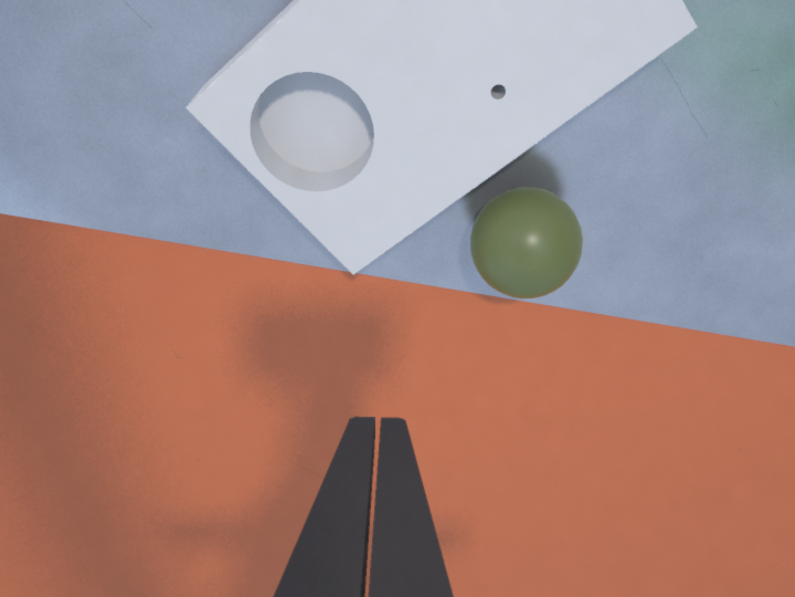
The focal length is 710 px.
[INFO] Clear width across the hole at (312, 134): 4.1 cm
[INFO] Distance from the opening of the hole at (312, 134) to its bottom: 1.6 cm
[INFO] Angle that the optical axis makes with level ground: 56 deg
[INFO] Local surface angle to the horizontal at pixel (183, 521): 0 deg
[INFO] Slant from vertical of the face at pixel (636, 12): 90 deg
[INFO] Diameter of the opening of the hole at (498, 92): 0.5 cm
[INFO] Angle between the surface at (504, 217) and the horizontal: 65 deg
